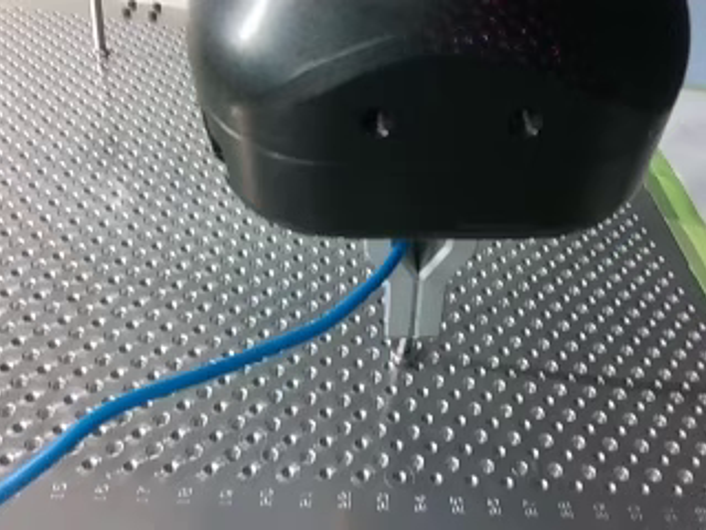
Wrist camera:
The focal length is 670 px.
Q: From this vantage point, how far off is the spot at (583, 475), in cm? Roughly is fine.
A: 38 centimeters.
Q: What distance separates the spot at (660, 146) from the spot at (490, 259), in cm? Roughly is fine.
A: 34 centimeters.
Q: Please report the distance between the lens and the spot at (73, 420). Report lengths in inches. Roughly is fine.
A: 14 inches.
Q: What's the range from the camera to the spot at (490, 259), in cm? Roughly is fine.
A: 52 centimeters.
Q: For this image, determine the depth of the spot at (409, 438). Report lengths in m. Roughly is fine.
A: 0.38 meters.
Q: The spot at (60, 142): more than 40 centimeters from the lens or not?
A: Yes.
